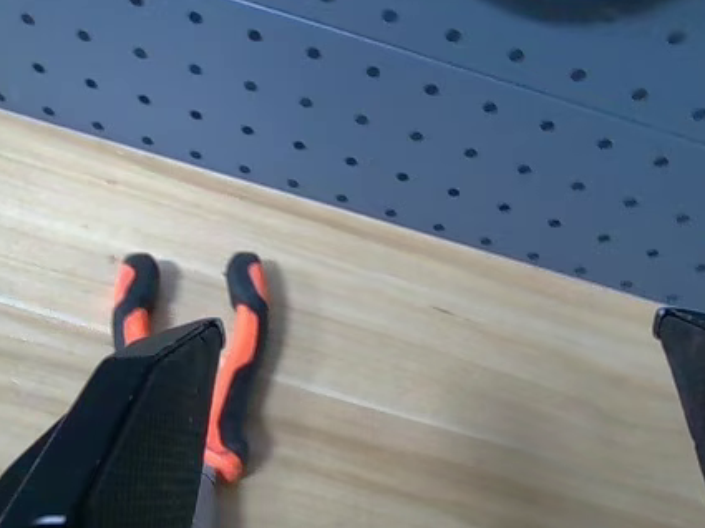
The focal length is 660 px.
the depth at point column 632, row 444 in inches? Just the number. 10.4
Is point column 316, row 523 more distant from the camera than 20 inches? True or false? False.
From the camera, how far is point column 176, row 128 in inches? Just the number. 11.5
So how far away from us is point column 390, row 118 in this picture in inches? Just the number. 10.5
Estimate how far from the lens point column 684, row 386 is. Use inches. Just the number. 3.8
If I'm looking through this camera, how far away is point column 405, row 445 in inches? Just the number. 9.7
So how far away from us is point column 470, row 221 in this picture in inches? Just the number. 11.8
